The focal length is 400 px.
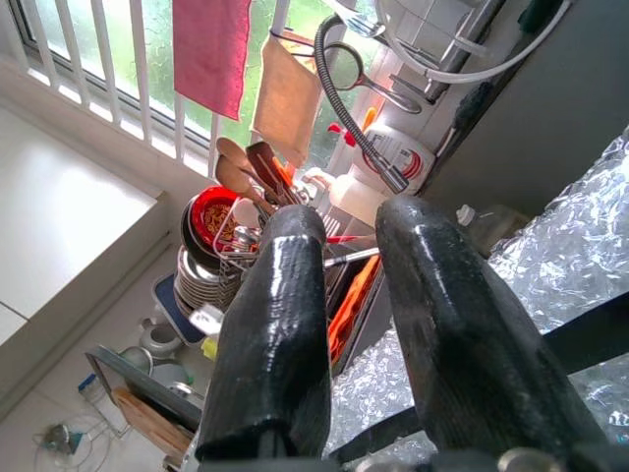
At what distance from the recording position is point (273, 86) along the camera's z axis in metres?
0.75

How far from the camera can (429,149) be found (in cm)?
65.6

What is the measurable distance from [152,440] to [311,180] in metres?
0.62

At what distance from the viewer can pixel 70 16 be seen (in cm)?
93.7

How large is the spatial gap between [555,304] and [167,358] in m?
1.20

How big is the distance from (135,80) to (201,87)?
287mm

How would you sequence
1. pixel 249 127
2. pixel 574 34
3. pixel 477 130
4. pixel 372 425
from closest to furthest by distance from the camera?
pixel 372 425 < pixel 574 34 < pixel 477 130 < pixel 249 127

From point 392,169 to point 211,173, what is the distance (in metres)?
0.64

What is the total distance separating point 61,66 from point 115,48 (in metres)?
0.24

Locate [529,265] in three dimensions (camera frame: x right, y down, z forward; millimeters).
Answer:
(69, 11, 123)

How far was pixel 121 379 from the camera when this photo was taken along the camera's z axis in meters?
0.71

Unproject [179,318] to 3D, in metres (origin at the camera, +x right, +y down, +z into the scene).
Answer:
(-0.388, 0.260, 1.166)

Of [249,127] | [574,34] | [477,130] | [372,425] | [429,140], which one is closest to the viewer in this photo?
[372,425]

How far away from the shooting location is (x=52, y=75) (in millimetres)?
1094

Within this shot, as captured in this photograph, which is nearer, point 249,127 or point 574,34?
point 574,34

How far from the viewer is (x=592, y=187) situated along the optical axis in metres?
0.11

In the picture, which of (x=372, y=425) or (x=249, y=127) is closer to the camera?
(x=372, y=425)

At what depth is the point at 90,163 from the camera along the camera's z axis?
1165mm

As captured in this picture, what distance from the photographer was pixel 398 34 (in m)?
0.55

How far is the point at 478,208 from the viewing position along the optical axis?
2.033 feet

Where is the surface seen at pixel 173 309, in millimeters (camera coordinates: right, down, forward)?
(-408, 236, 1173)

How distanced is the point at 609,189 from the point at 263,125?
0.78 meters

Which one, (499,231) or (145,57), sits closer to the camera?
(499,231)
